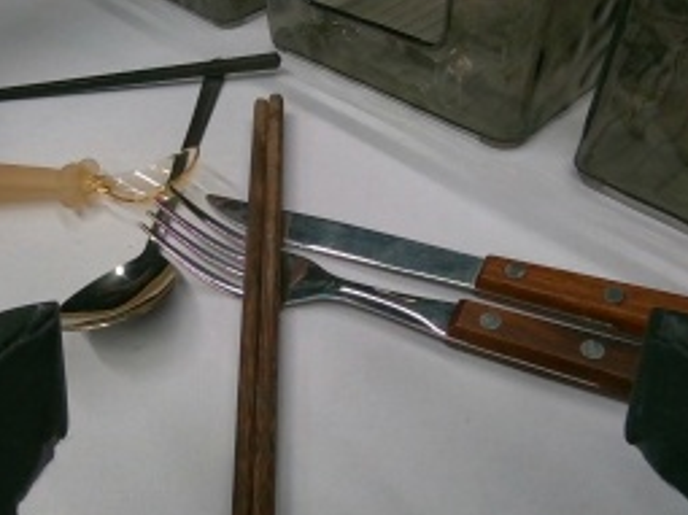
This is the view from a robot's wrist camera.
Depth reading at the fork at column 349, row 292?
~18.4 centimetres
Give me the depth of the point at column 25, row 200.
~22.9 centimetres
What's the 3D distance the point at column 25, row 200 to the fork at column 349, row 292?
~14.4 centimetres
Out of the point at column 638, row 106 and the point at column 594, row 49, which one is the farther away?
the point at column 594, row 49
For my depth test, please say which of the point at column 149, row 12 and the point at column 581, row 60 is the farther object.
the point at column 149, row 12
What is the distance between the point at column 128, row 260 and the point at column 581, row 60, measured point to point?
~18.5 centimetres
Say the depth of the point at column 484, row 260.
~18.5 centimetres
